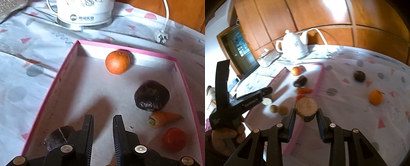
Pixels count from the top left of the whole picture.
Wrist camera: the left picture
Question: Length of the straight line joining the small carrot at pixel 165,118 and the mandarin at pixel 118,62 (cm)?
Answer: Roughly 10.8 centimeters

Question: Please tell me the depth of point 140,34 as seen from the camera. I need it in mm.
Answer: Roughly 366 millimeters

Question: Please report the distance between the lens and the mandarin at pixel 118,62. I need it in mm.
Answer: Roughly 232 millimeters

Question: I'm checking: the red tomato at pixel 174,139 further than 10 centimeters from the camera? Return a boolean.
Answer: True

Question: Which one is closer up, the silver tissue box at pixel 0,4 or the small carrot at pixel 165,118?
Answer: The small carrot

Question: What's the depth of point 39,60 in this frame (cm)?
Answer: Roughly 25.7 centimeters

